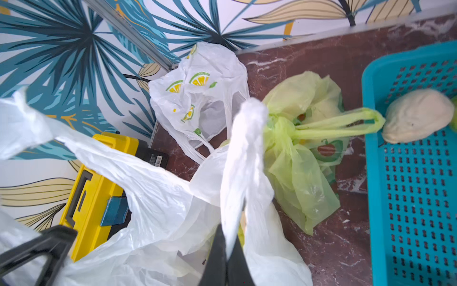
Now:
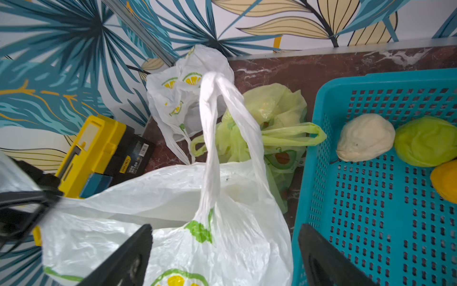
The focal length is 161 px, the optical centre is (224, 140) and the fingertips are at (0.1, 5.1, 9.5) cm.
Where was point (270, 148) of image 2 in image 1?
[314, 142]
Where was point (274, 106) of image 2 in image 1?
[313, 96]
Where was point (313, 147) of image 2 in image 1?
[372, 134]
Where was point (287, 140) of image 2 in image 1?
[340, 130]
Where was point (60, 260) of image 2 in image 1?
out of view
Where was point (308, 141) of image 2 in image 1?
[367, 129]
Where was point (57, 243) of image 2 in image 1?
out of view
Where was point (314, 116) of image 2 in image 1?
[363, 100]
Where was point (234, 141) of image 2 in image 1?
[281, 140]
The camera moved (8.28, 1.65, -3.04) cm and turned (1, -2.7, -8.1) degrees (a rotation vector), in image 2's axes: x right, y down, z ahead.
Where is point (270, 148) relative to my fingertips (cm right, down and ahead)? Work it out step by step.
Same point in image 1: (314, 142)
Lens distortion: small
With the camera's turn undone = (314, 142) rotated by (-1, 2.7, 8.1) degrees = (323, 158)
Disparity in x = 323 − 270 = 53 px
Pixels from centre = 323 − 224 = 99 px
Depth = (focal length × move right − pixels from centre × move ahead) / disparity = (161 × 8.28 − 99 × (-3.04)) / 53 = (1333.08 − (-300.96)) / 53 = 1634.04 / 53 = 30.8 cm
Right of the camera = (x − centre x) × depth / focal length = (270 − 224) × 30.8 / 161 = 8.8 cm
Down from the camera = (y − centre y) × depth / focal length = (148 − 140) × 30.8 / 161 = 1.5 cm
Offset = (right, down, depth) − fingertips = (8.8, 1.5, 30.8) − (0.1, 5.1, 9.5) = (8.7, -3.6, 21.3) cm
Is that point where the fingertips would close? no
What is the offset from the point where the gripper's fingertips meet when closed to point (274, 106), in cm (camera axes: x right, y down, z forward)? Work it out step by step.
Same point in image 1: (313, 96)
Lens distortion: small
With the camera's turn undone = (313, 96) rotated by (-1, 2.7, 8.1) degrees = (328, 112)
Disparity in x = 328 − 274 = 54 px
Pixels from centre = 328 − 224 = 104 px
Depth = (focal length × move right − pixels from centre × move ahead) / disparity = (161 × 8.28 − 104 × (-3.04)) / 54 = (1333.08 − (-316.16)) / 54 = 1649.24 / 54 = 30.5 cm
Right of the camera ≈ 9.5 cm
Down from the camera ≈ -6.1 cm
Offset = (right, down, depth) − fingertips = (9.5, -6.1, 30.5) − (0.1, 5.1, 9.5) = (9.4, -11.2, 21.0) cm
Is that point where the fingertips would close? no
